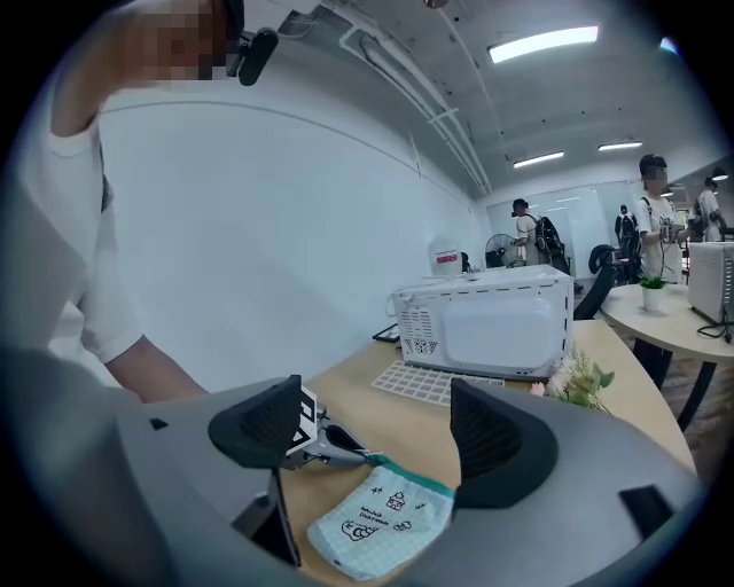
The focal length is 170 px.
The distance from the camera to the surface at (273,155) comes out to 0.678 metres.
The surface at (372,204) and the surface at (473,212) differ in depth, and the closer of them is the surface at (372,204).
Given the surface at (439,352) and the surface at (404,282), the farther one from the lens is the surface at (404,282).
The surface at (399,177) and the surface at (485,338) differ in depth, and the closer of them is the surface at (485,338).
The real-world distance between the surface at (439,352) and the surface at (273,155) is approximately 1.137 metres.
